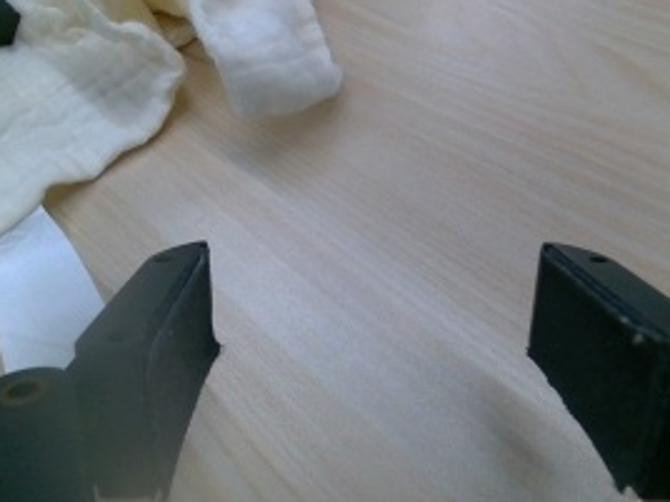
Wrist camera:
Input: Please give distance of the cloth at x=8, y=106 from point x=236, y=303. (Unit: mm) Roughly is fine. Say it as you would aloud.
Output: One hundred forty-one millimetres
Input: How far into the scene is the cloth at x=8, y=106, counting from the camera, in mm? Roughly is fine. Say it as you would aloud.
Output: Two hundred fourteen millimetres
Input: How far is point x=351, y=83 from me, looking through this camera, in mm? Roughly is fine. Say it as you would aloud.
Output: One hundred ninety-six millimetres
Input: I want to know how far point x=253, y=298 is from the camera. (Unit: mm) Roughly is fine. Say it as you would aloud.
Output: One hundred fifty-three millimetres
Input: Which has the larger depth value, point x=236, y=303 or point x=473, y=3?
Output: Point x=473, y=3
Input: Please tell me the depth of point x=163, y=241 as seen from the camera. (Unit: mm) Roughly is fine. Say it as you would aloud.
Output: One hundred sixty-eight millimetres
